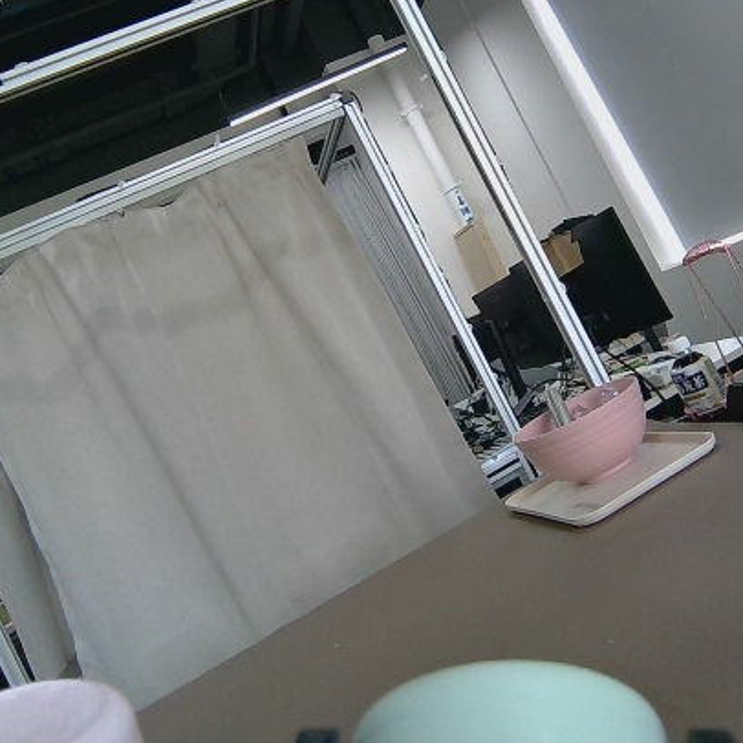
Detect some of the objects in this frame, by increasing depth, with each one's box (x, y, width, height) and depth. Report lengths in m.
1. beige tray: [505, 432, 211, 95], 1.091 m
2. pink bowl: [514, 377, 132, 106], 1.095 m
3. clear plastic bottle: [664, 335, 63, 80], 1.194 m

